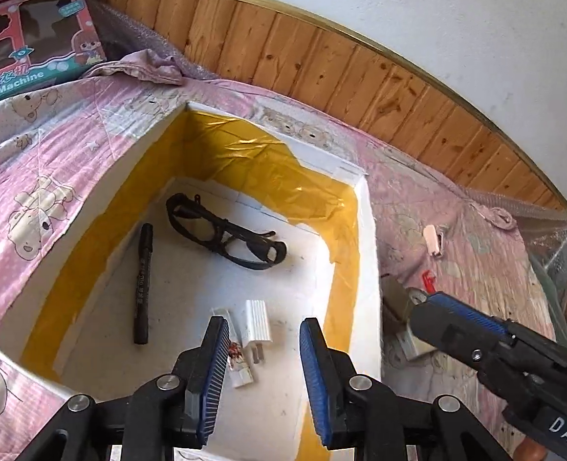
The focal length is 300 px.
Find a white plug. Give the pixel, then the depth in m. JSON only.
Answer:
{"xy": [257, 322], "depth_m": 0.265}

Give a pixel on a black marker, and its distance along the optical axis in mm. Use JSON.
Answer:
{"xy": [142, 283], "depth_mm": 261}

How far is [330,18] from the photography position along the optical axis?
0.525 meters

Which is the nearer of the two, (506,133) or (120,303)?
(120,303)

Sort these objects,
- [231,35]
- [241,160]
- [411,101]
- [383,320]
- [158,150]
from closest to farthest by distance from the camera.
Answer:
[158,150] → [383,320] → [241,160] → [231,35] → [411,101]

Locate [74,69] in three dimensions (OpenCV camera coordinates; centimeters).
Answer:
(-38.7, -31.5, 40.5)

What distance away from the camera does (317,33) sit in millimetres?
549

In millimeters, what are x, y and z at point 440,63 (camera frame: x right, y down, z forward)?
(365, -385, 545)

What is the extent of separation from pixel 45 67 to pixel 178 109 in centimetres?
37.7

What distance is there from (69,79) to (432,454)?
25.76 inches

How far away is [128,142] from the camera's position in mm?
406

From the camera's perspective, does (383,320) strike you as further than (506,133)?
No

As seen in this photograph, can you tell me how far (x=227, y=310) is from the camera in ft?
0.954

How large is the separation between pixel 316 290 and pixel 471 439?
0.982 feet

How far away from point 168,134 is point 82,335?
22.1 cm

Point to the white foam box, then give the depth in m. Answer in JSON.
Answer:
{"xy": [366, 258], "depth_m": 0.254}

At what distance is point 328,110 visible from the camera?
678 mm

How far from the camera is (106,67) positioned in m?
0.447

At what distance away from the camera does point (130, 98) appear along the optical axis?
484 millimetres

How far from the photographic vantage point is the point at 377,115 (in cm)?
66.5
